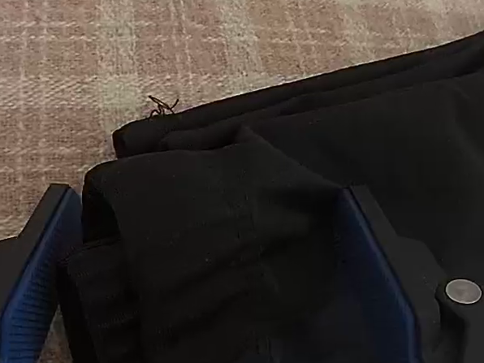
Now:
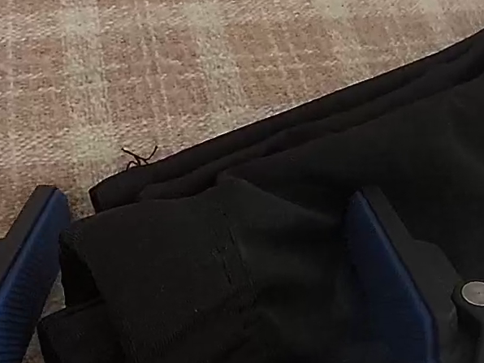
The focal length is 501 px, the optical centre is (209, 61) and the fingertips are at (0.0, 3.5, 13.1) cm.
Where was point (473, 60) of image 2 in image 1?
[470, 58]
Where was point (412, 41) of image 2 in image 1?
[416, 33]
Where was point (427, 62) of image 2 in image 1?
[428, 53]
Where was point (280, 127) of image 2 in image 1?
[292, 94]
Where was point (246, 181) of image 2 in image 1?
[262, 138]
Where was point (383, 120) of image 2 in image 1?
[389, 98]
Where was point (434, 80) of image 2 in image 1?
[434, 70]
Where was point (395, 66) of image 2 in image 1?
[399, 53]
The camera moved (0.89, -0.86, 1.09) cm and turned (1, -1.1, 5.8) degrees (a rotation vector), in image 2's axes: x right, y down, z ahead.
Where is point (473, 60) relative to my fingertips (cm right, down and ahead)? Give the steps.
Match in image 1: (470, 58)
Lens distortion: too large to triangulate
Depth ≈ 14.9 cm
Right of the camera ≈ 8.7 cm
Down from the camera ≈ 0.0 cm
Offset = (right, down, depth) - fingertips = (8.7, 0.0, 14.9) - (0.0, 3.5, 13.1) = (8.7, -3.5, 1.8) cm
Between the fingers? no
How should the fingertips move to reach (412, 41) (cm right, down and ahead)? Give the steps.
Match in image 1: (416, 33)
Lens distortion: noticeable, but triangulation still works here
With the camera's turn undone = (416, 33) rotated by (-1, 1.1, -5.8) degrees = (424, 20)
Parallax in y = 20 - 41 = -21 px
Pixels from centre = 20 - 61 = -41 px
Depth = (focal length · move down - pixels from centre · move ahead) / parallax = (501 · (-0.86) - (-41) · 1.09) / (-21) = (-430.86 - (-44.69)) / (-21) = -386.17 / (-21) = 18.4 cm
Right of the camera ≈ 7.9 cm
Down from the camera ≈ -0.8 cm
Offset = (right, down, depth) - fingertips = (7.9, -0.8, 18.4) - (0.0, 3.5, 13.1) = (7.9, -4.3, 5.3) cm
Between the fingers? no
